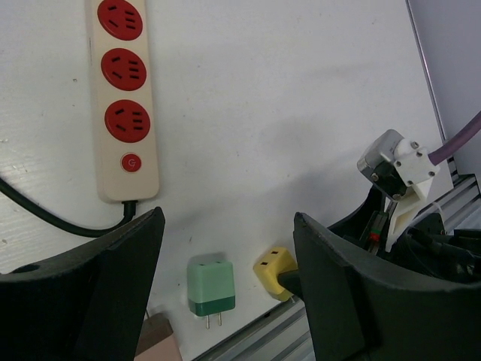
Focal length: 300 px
Sliding the round red button at (131, 161) straight sideways out of the frame, which way is the shorter trip, right or left? -> Left
To increase the gap between the yellow plug at (278, 261) and the power strip at (124, 127) by moving only the yellow plug at (278, 261), do I sweep it left or right in the image? -> Right
Asked which side of the yellow plug at (278, 261) the round red button at (131, 161) is on, which answer would be the truth, left or right? -> Left
Reading the photo as a north-up map, which of the yellow plug at (278, 261) or the round red button at (131, 161) would you reach first when walking in from its southern edge? -> The yellow plug
Would the power strip at (124, 127) have a smaller row number than the yellow plug at (278, 261) in an image array where row 0 is the top? -> Yes
